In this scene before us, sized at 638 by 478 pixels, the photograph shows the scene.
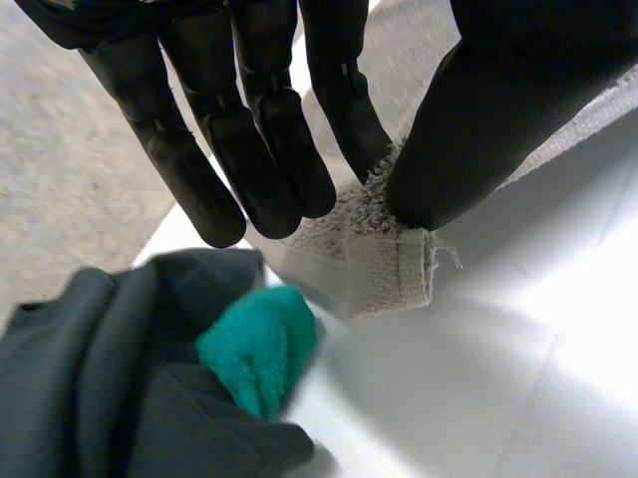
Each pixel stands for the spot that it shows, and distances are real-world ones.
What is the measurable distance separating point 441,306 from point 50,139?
519 millimetres

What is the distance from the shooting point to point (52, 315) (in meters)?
0.237

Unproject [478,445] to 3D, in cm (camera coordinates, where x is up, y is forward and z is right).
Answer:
(-7.6, 14.6, 5.9)

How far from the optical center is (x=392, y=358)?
189 mm

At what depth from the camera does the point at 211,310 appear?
0.783 feet

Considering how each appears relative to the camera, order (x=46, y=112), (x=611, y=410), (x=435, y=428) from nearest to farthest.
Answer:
1. (x=611, y=410)
2. (x=435, y=428)
3. (x=46, y=112)

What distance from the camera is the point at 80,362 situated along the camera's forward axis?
0.506ft

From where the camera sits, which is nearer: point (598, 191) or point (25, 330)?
point (598, 191)

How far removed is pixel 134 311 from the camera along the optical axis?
18.7 cm

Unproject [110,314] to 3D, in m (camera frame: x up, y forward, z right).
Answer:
(-0.034, 0.185, -0.100)

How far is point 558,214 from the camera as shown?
7.06 inches

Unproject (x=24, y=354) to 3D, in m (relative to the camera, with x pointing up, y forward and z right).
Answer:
(-0.055, 0.189, -0.144)

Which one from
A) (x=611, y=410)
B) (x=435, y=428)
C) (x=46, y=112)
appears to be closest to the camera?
(x=611, y=410)

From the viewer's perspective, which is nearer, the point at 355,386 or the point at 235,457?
the point at 235,457

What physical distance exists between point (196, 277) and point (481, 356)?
16.2cm

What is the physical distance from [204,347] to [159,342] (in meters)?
0.025

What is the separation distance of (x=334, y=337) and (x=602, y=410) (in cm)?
12.3

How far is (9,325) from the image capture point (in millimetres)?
235

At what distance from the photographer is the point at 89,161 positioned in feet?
1.686

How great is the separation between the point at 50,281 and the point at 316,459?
485mm

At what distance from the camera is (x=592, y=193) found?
17.5cm

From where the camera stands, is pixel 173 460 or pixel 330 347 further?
pixel 330 347

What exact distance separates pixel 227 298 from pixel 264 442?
0.107 metres
